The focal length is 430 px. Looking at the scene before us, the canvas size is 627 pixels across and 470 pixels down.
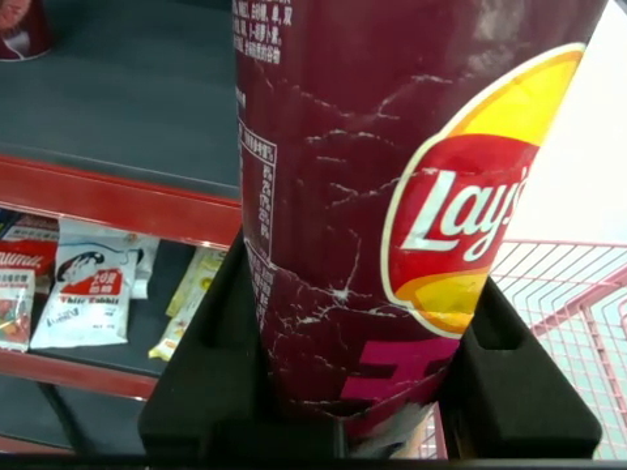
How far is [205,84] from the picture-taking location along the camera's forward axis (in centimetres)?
39.0

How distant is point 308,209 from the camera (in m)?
0.06

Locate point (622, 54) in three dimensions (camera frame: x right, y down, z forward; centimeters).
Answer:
(200.8, -118.1, 282.2)

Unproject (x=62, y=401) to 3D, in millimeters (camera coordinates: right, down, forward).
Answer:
(-562, 372, 941)

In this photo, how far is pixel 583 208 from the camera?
1.86 metres

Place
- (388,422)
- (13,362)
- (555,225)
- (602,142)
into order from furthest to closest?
(602,142) → (555,225) → (13,362) → (388,422)

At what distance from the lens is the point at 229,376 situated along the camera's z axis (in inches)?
2.98

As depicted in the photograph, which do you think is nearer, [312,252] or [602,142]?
[312,252]

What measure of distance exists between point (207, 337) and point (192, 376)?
10 mm

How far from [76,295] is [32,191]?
396 millimetres

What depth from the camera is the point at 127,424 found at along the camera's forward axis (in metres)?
0.93

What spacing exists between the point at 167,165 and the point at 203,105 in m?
0.08

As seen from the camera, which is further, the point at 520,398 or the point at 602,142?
the point at 602,142

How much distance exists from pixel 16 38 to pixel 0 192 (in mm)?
151

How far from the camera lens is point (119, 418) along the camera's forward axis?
0.94 meters

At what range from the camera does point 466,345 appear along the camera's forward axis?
8.3cm

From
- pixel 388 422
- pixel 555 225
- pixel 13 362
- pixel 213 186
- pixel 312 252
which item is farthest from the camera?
pixel 555 225

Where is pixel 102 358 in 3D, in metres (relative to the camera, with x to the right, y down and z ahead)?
(-0.315, 0.184, 0.630)

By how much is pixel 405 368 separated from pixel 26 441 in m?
1.11

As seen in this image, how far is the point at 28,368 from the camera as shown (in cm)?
64.2

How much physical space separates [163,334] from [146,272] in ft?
0.39

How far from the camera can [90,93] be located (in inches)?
14.16
